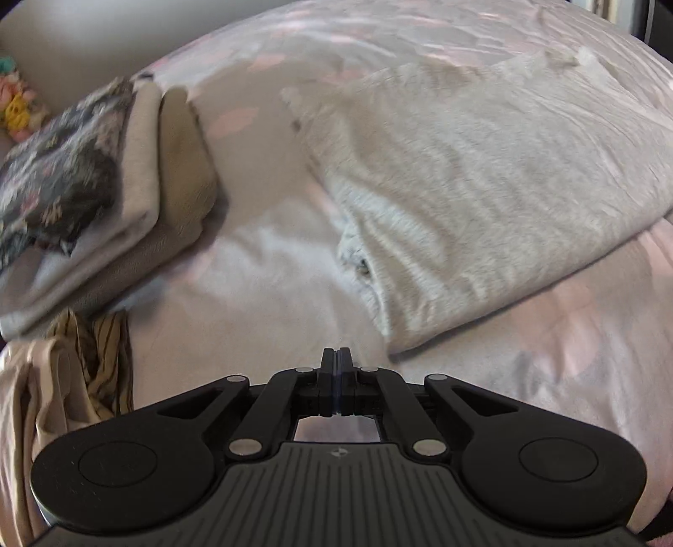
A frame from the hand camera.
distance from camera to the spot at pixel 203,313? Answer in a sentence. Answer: The distance from the camera to the spot at pixel 203,313 is 20.8 centimetres.
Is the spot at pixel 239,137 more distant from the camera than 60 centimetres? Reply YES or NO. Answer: NO.
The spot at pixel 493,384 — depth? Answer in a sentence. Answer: From the viewpoint of this photo, the spot at pixel 493,384 is 14.9 centimetres away.
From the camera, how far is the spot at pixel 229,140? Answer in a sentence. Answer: From where the picture was taken, the spot at pixel 229,140 is about 29.3 centimetres away.
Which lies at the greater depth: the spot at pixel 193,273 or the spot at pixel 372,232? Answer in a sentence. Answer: Out of the spot at pixel 193,273 and the spot at pixel 372,232, the one further from the camera is the spot at pixel 193,273.
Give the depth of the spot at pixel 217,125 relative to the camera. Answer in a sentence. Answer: The camera depth at the spot at pixel 217,125 is 31.5 centimetres.
